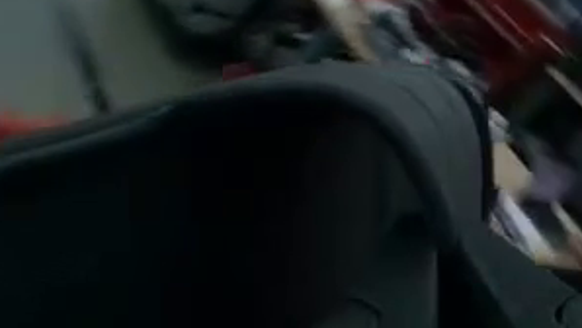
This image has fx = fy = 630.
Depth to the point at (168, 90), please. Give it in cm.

283.0 cm

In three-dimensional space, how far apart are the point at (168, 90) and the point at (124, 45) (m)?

0.289 m

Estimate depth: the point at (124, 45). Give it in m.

2.879 m

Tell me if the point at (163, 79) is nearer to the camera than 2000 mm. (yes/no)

no

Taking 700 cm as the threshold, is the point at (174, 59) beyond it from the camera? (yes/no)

no

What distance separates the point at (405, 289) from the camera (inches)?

2.9 in

